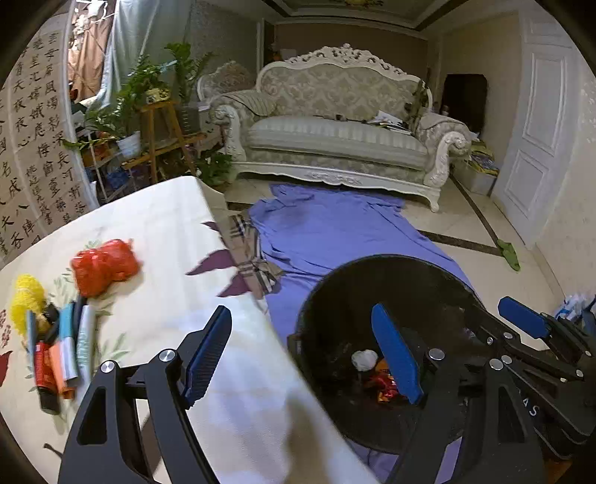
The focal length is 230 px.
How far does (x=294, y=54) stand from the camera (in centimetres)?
362.9

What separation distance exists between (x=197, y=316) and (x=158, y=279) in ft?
0.213

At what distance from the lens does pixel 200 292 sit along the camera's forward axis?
18.0 cm

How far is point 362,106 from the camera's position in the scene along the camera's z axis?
1.644 metres

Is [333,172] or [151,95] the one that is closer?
[151,95]

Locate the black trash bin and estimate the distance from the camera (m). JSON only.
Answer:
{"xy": [428, 268], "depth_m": 0.305}

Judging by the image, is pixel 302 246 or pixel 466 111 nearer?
pixel 302 246

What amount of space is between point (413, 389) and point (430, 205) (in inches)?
68.35

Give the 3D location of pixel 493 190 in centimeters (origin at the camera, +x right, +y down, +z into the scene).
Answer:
(213.6, -66.7, 181.0)

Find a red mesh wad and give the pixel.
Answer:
(102, 263)

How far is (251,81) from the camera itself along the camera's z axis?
3088mm

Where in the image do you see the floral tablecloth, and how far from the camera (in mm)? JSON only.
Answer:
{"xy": [157, 231], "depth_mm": 243}

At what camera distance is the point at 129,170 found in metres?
1.181

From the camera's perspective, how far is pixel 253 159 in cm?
155.9

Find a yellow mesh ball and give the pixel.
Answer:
(26, 298)

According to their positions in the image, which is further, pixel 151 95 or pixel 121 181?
pixel 121 181

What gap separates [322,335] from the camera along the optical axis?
0.973ft

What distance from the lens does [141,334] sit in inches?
5.66

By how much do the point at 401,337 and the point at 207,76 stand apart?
3.489 m

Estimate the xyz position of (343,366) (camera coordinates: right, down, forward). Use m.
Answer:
(0.068, 0.185, 0.328)

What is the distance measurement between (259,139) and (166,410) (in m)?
1.624
